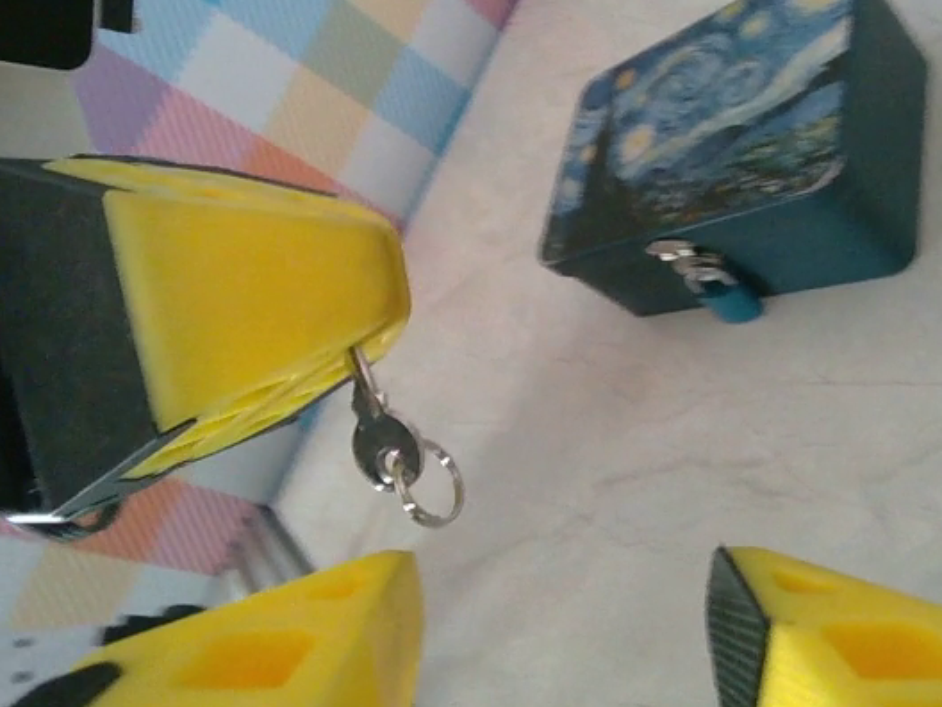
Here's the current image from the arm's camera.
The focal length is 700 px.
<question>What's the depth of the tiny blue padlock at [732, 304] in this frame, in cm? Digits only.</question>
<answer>34.4</answer>
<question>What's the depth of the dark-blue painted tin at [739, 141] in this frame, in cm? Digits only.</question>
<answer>30.0</answer>
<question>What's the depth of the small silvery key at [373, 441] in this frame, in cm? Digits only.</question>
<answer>11.6</answer>
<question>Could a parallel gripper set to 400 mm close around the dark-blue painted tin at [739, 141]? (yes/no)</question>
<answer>yes</answer>
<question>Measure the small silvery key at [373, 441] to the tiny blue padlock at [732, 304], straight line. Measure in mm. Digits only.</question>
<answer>258</answer>
